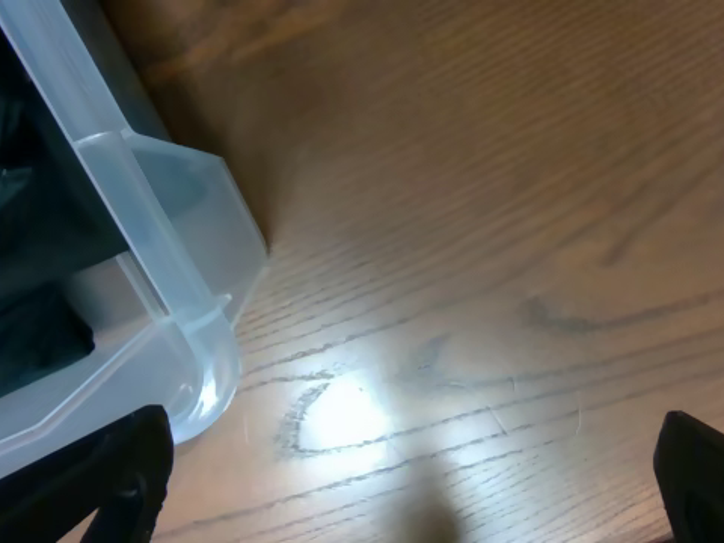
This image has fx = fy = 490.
Q: How should I move — left/right, up/down — so the gripper aims at the dark garment near 27,231 in metres? A rough figure will do.
A: left: 0.16 and up: 0.00
Q: what's the forward distance to the dark garment near 27,231 from the fingertips along the gripper's axis
(Unit: metres) A rough figure will do. Just the number.
A: 0.11
Q: If the end effector travels 0.1 m straight along where it's pointed, does it stop short of the container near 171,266? True or false?
A: false
Q: What's the planar correction from the current tool axis to the container in metres? A rough figure will do.
A: left: 0.07 and up: 0.01
